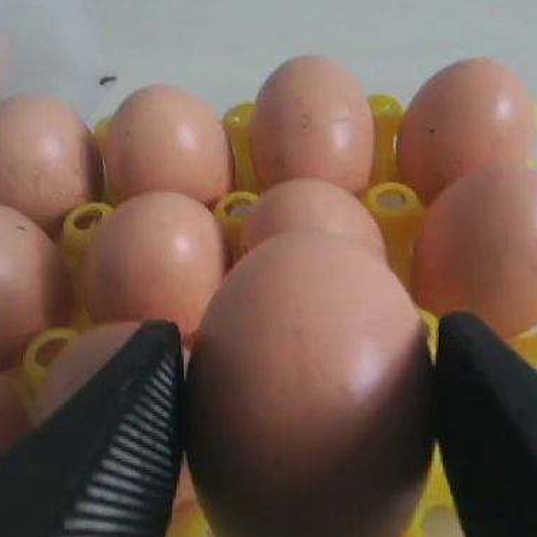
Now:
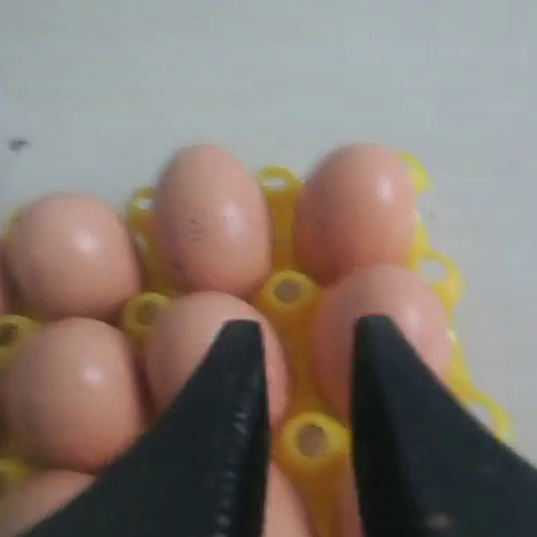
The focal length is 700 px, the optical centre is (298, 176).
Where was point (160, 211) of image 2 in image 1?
[267, 108]
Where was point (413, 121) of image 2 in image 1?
hidden
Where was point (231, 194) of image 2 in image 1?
[339, 95]
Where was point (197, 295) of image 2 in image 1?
[304, 181]
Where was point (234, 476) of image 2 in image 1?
on the gripper
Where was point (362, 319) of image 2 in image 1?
on the gripper
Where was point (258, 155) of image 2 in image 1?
hidden
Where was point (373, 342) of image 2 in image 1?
on the gripper
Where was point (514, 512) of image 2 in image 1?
on the gripper
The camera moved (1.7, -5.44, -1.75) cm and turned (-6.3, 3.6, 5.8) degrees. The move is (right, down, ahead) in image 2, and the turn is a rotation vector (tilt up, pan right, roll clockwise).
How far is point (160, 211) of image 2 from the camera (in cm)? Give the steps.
Match in image 1: (267, 108)
Lens distortion: small
Without the rotation = (267, 108) rotated by (6.3, -3.6, -5.8) degrees = (211, 35)
Disparity in y = 35 − 211 = -176 px
Pixels from centre = 35 − 176 = -141 px
Depth = (focal length × move down − pixels from centre × move ahead) ÷ disparity = (700 × (-5.44) − (-141) × (-1.75)) ÷ (-176) = (-3808 − 246.75) ÷ (-176) = -4054.75 ÷ (-176) = 23.0 cm
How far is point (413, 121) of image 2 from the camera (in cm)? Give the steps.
Match in image 1: hidden, so can't triangulate
Depth ≈ 33.2 cm
